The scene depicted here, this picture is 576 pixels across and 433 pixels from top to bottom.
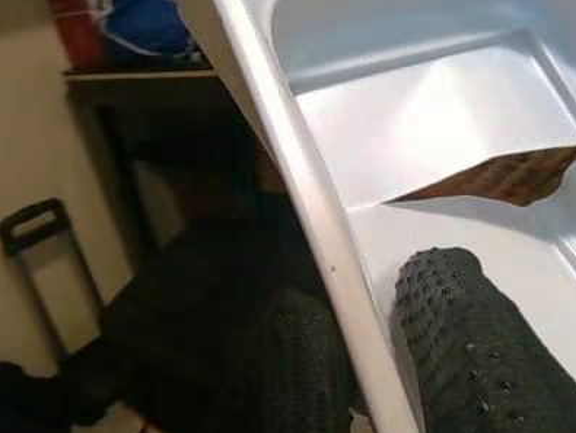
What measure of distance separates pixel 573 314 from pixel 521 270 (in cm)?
1.6

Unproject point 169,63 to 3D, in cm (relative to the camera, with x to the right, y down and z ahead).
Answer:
(-19.7, -25.8, 102.1)

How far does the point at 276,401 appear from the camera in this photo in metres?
0.066

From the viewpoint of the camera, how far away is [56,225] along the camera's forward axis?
46.73 inches

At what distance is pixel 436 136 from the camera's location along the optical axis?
14.5 cm

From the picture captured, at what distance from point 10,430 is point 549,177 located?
39.36 inches

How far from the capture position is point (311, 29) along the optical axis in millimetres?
144

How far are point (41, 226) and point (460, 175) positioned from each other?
115.3cm

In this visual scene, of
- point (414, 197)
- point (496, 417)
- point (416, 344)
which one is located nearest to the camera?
point (496, 417)

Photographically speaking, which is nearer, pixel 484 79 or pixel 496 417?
pixel 496 417

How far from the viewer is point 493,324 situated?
7.0 cm

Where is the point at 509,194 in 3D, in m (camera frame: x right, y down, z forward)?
(0.055, -0.005, 0.145)

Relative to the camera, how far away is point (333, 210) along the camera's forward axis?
0.278 feet

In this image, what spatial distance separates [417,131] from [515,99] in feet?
0.104

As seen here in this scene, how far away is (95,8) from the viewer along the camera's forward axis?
1.040 meters

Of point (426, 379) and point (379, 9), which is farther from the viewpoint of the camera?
point (379, 9)

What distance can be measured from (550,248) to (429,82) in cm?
5.2

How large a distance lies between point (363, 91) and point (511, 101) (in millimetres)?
40

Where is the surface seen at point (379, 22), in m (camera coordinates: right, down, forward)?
(0.024, -0.049, 0.151)

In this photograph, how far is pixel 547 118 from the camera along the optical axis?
15.3 cm

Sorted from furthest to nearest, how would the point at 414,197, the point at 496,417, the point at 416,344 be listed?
the point at 414,197 > the point at 416,344 > the point at 496,417

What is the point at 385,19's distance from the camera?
15.1 cm

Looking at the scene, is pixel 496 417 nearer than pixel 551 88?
Yes
